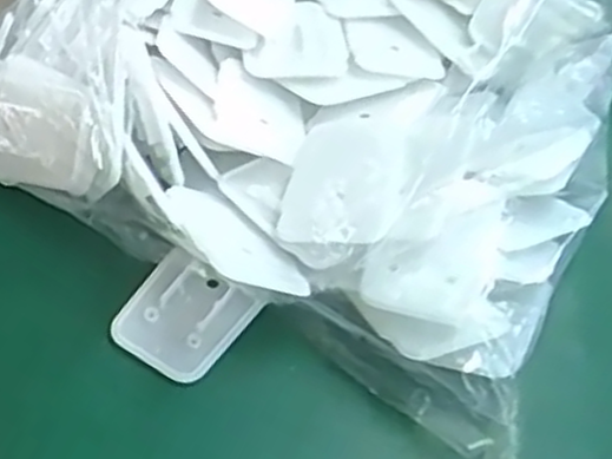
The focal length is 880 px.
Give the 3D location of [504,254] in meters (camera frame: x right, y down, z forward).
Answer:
(0.070, 0.008, 0.344)

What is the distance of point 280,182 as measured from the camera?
0.374 metres

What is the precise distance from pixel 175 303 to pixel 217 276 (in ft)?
0.066

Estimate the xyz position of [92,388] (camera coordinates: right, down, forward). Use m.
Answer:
(-0.081, 0.060, 0.328)

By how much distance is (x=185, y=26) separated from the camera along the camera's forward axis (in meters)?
0.417

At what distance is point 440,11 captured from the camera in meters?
0.449

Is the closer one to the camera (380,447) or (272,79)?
(380,447)

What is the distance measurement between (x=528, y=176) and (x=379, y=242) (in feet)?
0.228

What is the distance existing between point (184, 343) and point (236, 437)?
0.134 feet

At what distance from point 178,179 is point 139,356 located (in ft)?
0.256

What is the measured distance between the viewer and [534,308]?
0.338 m

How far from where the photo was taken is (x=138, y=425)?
32.0 cm

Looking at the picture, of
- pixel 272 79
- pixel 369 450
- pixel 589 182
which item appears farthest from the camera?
pixel 272 79

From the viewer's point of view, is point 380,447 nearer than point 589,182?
Yes

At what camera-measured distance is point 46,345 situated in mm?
338

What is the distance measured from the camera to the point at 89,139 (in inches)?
13.74

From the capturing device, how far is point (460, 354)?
325 mm

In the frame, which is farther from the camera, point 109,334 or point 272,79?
point 272,79

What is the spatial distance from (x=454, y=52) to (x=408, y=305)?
15.1cm

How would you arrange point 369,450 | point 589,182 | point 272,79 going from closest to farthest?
point 369,450, point 589,182, point 272,79

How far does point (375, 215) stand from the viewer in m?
0.331

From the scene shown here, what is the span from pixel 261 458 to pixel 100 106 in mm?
150

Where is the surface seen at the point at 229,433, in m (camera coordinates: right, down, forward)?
(-0.029, 0.073, 0.321)
